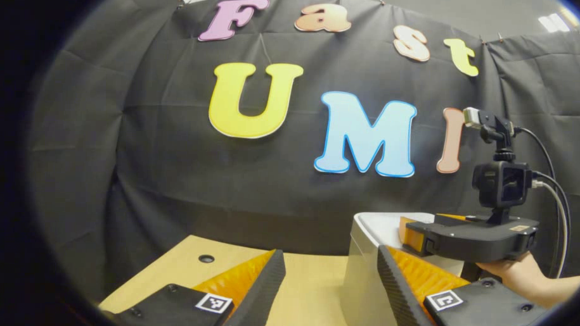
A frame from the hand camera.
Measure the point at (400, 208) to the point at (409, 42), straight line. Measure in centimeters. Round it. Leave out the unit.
85
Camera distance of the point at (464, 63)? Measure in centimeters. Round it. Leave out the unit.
65
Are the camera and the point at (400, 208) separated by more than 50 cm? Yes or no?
Yes.
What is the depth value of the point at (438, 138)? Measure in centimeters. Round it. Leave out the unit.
67
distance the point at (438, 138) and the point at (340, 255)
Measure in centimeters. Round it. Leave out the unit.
69
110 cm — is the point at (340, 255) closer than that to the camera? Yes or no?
Yes.
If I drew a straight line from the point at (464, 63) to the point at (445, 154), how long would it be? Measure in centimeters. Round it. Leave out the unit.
64
